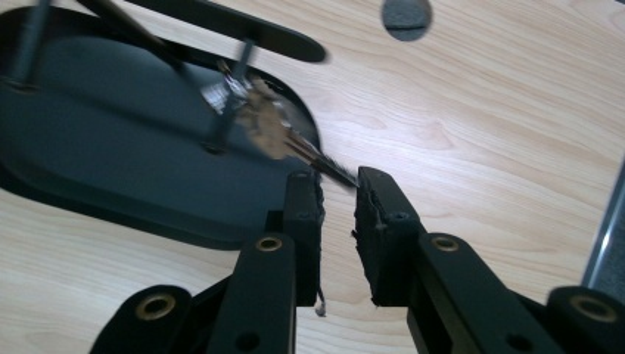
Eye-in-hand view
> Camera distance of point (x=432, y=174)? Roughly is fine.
30 cm
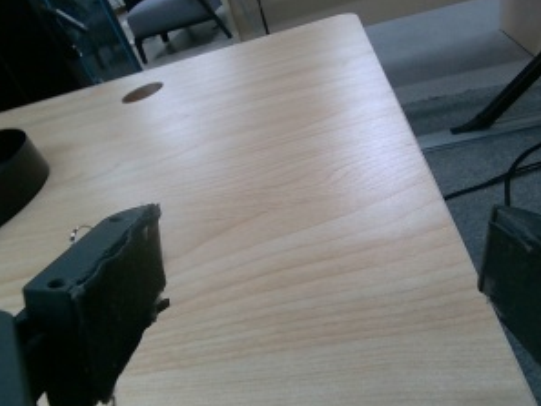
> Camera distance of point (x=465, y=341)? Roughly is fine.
13 cm
